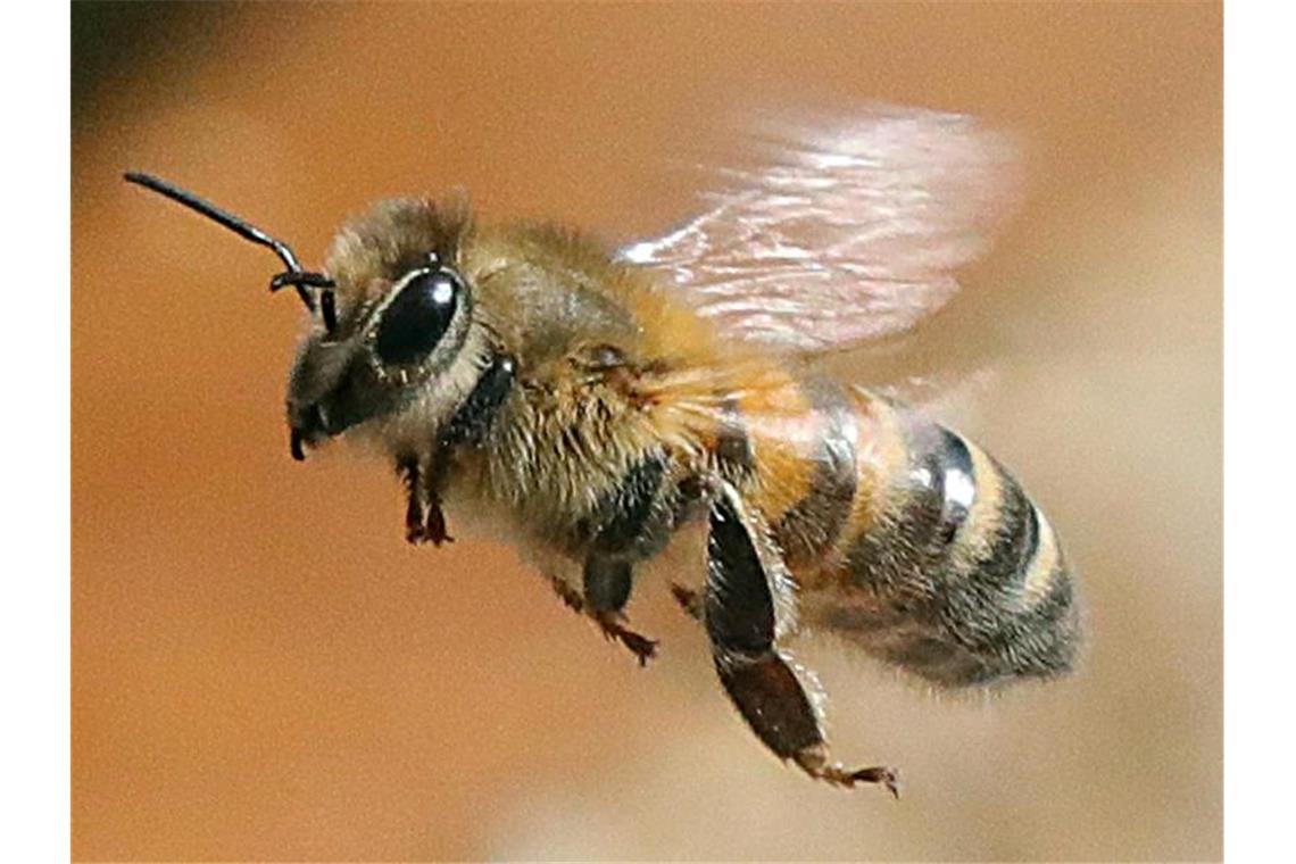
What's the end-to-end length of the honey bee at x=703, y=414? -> 0.6 in.
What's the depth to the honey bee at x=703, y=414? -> 1.8 in.
